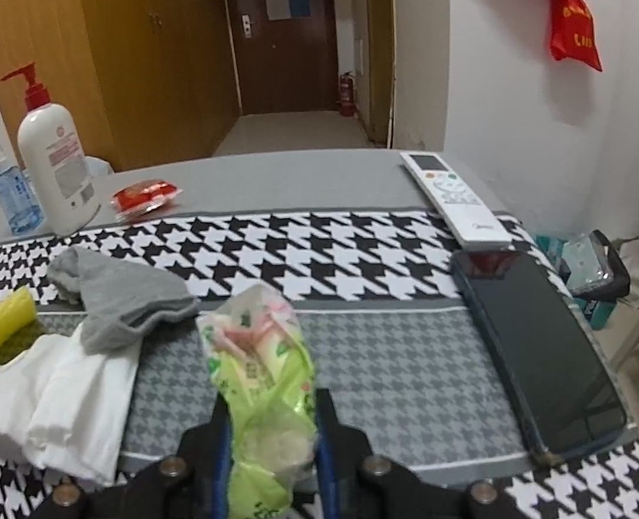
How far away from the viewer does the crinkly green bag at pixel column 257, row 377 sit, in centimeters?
10.9 cm from the camera.
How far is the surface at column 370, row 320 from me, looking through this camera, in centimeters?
I'd say 22.0 cm.
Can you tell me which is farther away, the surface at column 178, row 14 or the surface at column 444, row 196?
That's the surface at column 178, row 14.
